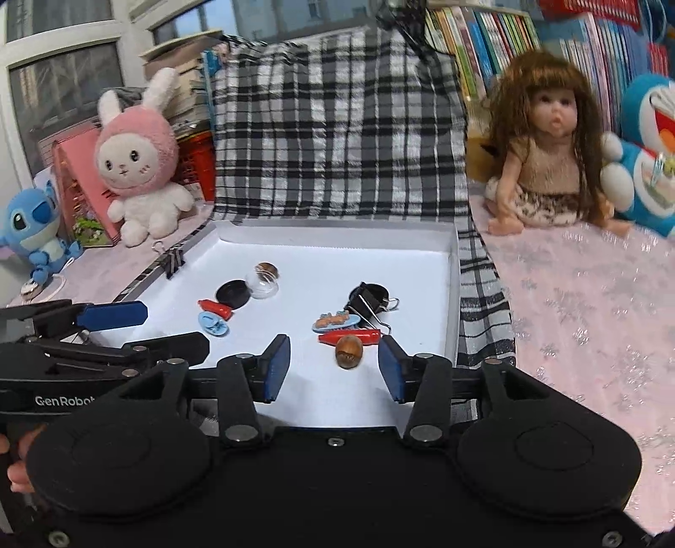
1. How far is the pink cloth at (591, 319) away from the brown nut at (349, 352), in m?
0.210 meters
2. Estimate the true distance between the spot at pixel (475, 41) and the spot at pixel (80, 238). [m]
0.841 meters
3. Is the camera more than 0.3 meters away from the brown nut at (349, 352)? True or false?
false
4. Which is the more faraway one, the pink cloth at (591, 319) or the spot at pixel (428, 267)?
the spot at pixel (428, 267)
5. How much farther into the scene does the spot at pixel (80, 238) lie than the spot at pixel (380, 328), in m?
0.277 meters
6. Tell me how far into the scene the spot at pixel (475, 41) sits, measured from the camera. [m]
0.370 meters
7. Tell me the distance from the viewpoint to the spot at pixel (194, 379). [m]
0.080 meters
8. Distance of the spot at pixel (194, 379) relative to the spot at pixel (408, 231), in m?
0.267 meters
